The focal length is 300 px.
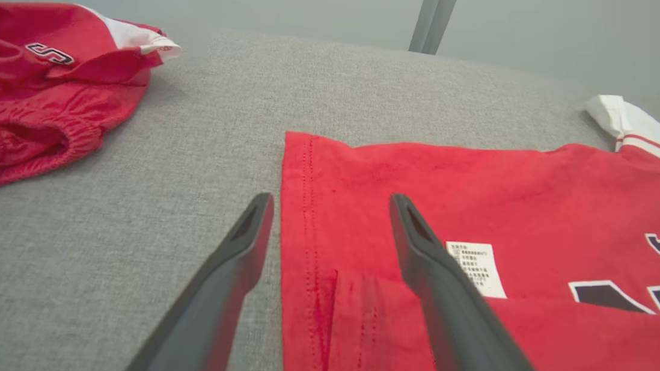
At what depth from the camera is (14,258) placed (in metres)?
0.12

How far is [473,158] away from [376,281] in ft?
0.39

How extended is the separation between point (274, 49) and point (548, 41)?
672 millimetres

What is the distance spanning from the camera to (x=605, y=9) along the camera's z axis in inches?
23.20

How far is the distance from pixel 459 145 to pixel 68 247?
0.775ft

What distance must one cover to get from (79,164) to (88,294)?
81 mm

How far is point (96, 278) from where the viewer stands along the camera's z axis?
0.12 meters

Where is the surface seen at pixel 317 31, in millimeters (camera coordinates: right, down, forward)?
(-26, -335, 636)

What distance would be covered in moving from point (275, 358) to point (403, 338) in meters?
0.05

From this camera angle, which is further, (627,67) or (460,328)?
(627,67)

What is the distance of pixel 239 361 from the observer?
112 mm

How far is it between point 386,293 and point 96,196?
153 mm

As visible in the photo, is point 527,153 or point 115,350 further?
point 527,153

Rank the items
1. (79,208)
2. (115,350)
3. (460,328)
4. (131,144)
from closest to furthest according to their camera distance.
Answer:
(460,328) → (115,350) → (79,208) → (131,144)

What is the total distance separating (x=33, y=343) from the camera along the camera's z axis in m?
0.10

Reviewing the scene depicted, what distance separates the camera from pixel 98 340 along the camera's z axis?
109 mm

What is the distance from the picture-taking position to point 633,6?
0.57 m

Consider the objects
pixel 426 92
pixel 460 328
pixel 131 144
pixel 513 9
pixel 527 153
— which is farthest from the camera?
pixel 513 9

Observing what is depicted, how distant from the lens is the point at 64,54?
0.546 ft

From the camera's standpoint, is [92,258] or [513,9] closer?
[92,258]

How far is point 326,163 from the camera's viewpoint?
177 mm

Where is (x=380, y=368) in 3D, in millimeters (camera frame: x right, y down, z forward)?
(20, 72, 114)

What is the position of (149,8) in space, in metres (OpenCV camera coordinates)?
(-0.368, -0.363, 0.578)
